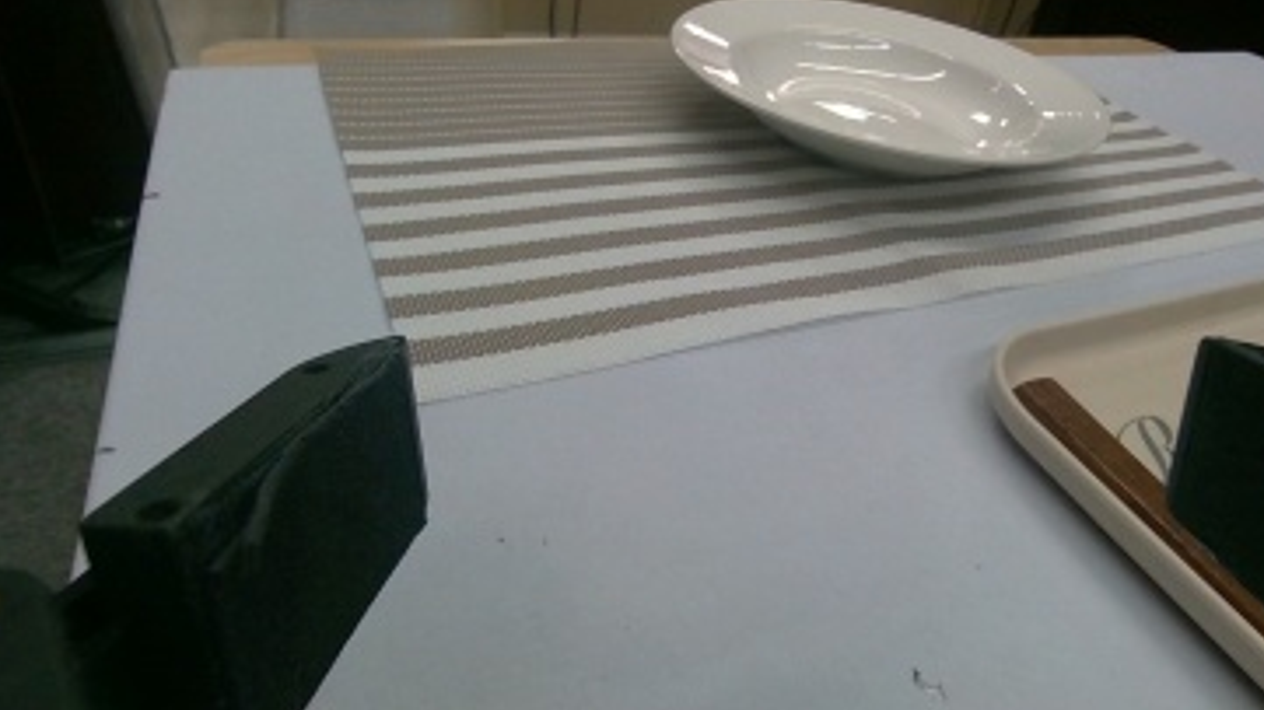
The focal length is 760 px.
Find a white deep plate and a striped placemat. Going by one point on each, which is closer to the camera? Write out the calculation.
White deep plate: pixel (884, 78), depth: about 42.4 cm
Striped placemat: pixel (674, 215), depth: about 29.3 cm
Comparison: 29.3 < 42.4
Answer: striped placemat
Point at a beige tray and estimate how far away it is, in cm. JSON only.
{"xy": [1097, 341], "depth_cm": 25.7}
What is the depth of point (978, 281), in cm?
28.8
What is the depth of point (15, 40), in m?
1.019
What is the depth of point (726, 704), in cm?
14.9
